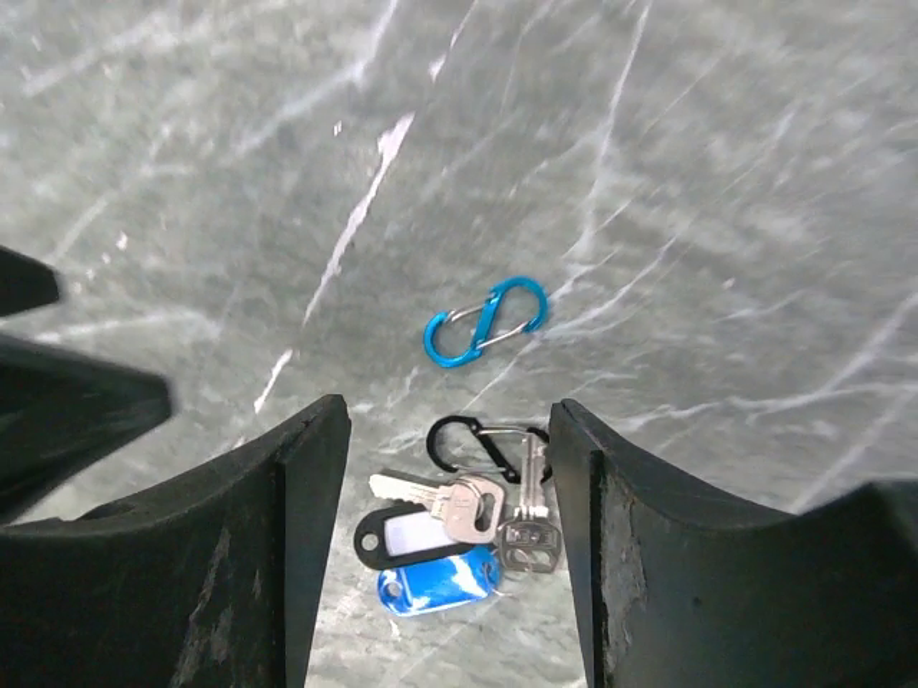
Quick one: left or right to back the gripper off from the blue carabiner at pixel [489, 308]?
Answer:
left
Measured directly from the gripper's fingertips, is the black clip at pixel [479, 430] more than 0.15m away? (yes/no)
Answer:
No.
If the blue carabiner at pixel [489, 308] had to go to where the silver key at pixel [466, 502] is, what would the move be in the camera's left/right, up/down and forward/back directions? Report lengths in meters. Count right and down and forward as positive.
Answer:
-0.009, 0.074, -0.006
